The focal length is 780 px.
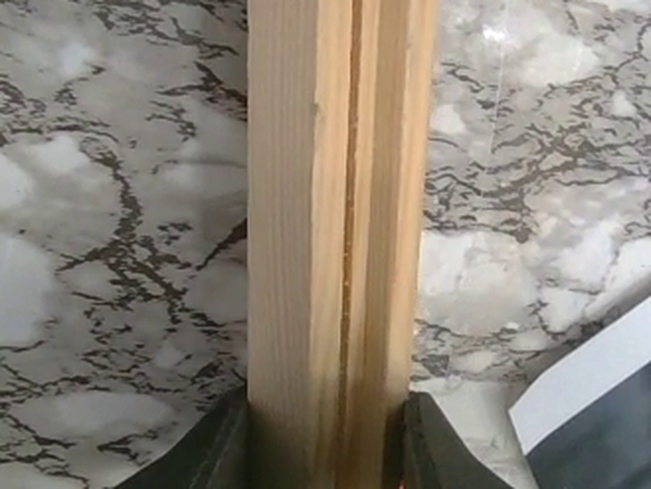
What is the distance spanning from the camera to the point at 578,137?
0.527 ft

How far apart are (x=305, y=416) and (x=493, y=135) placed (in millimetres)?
66

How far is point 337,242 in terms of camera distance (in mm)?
128

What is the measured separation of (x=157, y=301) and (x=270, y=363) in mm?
24

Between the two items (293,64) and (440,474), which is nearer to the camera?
(440,474)

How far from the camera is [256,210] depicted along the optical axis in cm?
12.8

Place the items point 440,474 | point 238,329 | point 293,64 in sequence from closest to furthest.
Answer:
1. point 440,474
2. point 293,64
3. point 238,329

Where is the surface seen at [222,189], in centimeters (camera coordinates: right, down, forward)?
(-1.8, -0.9, 13.7)

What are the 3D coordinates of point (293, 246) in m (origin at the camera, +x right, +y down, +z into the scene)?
(-0.005, 0.000, 0.125)

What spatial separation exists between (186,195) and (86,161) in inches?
0.68

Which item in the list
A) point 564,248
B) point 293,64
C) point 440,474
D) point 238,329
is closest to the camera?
point 440,474

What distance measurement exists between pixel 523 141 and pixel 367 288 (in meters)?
0.049

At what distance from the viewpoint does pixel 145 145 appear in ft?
0.427

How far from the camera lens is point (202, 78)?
130 millimetres

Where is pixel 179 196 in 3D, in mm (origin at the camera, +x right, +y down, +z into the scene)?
(-25, -8, 135)

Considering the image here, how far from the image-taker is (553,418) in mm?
178

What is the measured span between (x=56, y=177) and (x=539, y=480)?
0.130 m

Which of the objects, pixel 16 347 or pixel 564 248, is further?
pixel 564 248

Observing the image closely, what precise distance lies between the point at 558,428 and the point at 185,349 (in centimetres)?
9.3

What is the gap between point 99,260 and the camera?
5.24 inches

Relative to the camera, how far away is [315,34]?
4.58 inches

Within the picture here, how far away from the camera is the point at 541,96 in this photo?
15.5cm
